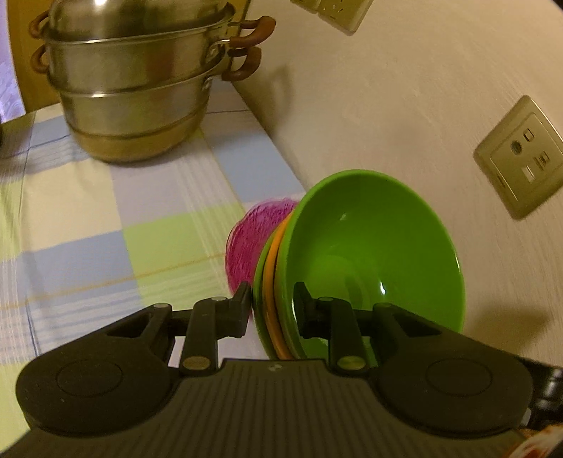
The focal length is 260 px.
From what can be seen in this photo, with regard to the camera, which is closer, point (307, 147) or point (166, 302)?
point (166, 302)

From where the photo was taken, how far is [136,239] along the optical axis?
0.31 metres

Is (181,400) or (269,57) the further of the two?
(269,57)

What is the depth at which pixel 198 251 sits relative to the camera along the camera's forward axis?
0.33 meters

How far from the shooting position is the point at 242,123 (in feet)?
1.58

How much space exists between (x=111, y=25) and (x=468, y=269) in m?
0.47

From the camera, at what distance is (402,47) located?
227 millimetres

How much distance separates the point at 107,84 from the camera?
0.739ft

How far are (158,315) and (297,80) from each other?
0.42 metres

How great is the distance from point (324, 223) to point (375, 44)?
0.809 feet

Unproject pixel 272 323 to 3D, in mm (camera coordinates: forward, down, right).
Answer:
(118, 44, -4)

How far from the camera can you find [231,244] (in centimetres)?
29.6

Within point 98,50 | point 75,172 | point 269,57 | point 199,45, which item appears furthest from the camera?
point 269,57

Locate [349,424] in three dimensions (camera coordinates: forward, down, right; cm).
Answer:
(4.1, 3.9, 1.4)

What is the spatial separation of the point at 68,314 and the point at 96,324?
42 mm

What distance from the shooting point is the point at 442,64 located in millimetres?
197

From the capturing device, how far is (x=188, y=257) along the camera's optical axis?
0.32m

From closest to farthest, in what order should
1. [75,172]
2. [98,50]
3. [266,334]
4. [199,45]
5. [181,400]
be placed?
[181,400]
[266,334]
[98,50]
[199,45]
[75,172]

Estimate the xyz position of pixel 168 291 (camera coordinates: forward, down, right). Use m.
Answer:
(0.293, 0.076, -0.136)

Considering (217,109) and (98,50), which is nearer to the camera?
(98,50)

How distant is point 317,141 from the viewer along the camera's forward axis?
40.0cm

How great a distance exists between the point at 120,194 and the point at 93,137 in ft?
0.31

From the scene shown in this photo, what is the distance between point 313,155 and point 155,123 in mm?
248
